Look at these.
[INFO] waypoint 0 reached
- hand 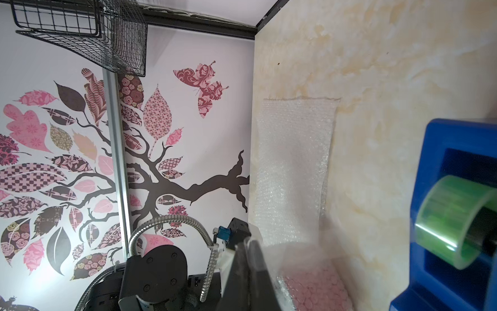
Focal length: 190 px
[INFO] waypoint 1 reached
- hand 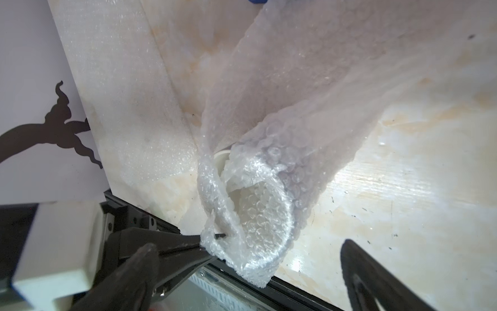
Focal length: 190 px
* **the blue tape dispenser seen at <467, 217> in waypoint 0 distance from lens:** 0.103 meters
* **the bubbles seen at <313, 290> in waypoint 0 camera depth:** 0.265 meters
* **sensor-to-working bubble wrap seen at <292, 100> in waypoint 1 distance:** 0.195 meters
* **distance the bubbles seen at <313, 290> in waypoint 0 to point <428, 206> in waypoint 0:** 0.207 meters
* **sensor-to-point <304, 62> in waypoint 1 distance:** 0.177 meters
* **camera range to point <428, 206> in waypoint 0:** 0.116 meters
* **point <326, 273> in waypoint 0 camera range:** 0.286 meters
